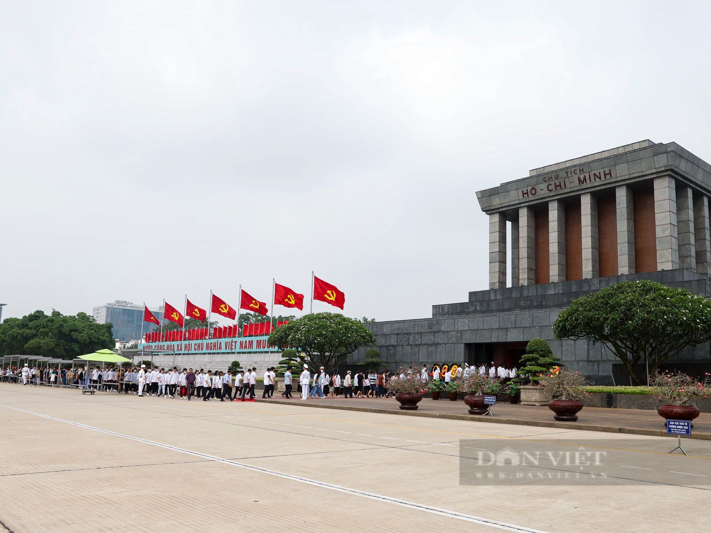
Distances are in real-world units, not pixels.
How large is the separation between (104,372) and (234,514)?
124 ft

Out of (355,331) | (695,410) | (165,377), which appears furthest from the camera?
(355,331)

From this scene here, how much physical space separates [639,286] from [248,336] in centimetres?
3901

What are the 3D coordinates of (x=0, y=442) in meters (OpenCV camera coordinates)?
(-6.87, 3.41, 11.54)

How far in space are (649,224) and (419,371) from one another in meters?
18.9

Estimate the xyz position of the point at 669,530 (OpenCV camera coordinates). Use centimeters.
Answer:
(310, 261, 580)

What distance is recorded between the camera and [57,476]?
8116 mm

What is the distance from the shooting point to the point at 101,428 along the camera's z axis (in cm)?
1471

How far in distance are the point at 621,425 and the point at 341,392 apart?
23.0m

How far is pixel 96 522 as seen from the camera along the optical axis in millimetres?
5862

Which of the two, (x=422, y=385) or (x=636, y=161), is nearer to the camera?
(x=422, y=385)

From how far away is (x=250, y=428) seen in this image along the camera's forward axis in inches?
613

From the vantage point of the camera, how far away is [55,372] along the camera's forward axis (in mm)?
52225

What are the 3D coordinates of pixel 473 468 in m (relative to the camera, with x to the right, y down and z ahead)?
(1.88, 3.22, 9.39)

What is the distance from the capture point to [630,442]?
1381cm

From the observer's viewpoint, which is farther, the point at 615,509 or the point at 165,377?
the point at 165,377

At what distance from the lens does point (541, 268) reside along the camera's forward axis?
149 ft

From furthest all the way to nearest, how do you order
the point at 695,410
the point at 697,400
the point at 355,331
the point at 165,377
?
the point at 355,331 → the point at 165,377 → the point at 697,400 → the point at 695,410

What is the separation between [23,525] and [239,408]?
762 inches

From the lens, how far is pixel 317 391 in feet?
110

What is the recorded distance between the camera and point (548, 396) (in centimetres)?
2718

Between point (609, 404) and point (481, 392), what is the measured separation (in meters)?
8.06
